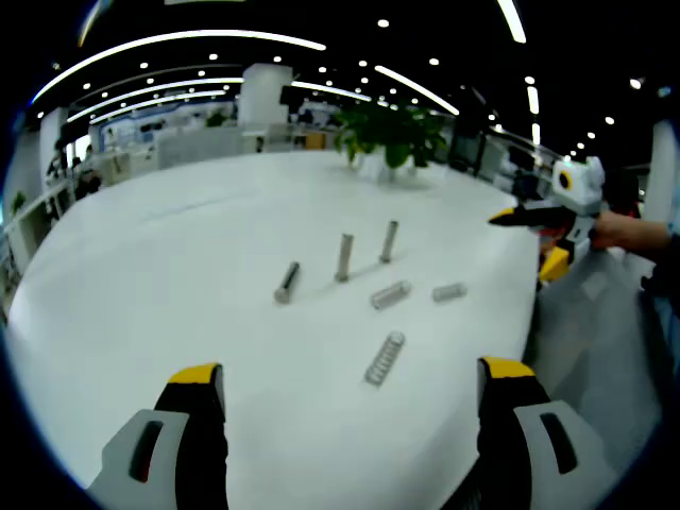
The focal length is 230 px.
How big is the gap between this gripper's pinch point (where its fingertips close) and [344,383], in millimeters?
54

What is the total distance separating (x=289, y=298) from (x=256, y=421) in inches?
4.95

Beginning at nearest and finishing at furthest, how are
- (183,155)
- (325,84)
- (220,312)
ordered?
(220,312)
(183,155)
(325,84)

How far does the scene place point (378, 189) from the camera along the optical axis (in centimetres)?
61.9

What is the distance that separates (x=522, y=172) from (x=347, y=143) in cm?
472.0

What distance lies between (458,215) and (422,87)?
5.669 meters

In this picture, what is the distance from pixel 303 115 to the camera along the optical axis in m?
4.538

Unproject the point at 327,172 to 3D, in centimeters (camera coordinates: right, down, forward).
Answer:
(-6.4, -29.6, 72.3)

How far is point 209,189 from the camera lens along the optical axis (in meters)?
0.478

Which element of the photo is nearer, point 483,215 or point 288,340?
point 288,340

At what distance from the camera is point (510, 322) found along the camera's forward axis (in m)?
0.229

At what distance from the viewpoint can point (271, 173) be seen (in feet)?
2.089

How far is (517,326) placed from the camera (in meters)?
0.223

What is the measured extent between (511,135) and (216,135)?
19.609 ft

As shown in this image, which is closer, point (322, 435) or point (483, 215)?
point (322, 435)

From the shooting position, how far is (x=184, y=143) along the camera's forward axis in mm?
721

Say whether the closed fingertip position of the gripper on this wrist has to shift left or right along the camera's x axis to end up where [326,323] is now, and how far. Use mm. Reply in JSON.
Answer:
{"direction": "left", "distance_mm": 22}

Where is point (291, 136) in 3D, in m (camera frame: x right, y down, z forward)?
(-0.809, -1.823, 2.905)

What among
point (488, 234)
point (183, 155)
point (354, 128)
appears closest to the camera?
point (488, 234)

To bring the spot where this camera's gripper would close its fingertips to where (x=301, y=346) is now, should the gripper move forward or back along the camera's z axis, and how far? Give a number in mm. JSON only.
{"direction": "forward", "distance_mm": 63}

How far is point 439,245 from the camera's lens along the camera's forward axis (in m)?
0.374

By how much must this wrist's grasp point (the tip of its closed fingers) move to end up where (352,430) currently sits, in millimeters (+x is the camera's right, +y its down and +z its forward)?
(0, 59, 8)

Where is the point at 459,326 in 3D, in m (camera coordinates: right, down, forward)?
(0.124, 0.073, 0.219)

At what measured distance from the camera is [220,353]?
0.511 ft

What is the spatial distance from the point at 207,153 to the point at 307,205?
2.532ft

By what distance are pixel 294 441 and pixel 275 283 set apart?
0.166m

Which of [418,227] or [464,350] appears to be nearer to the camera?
[464,350]
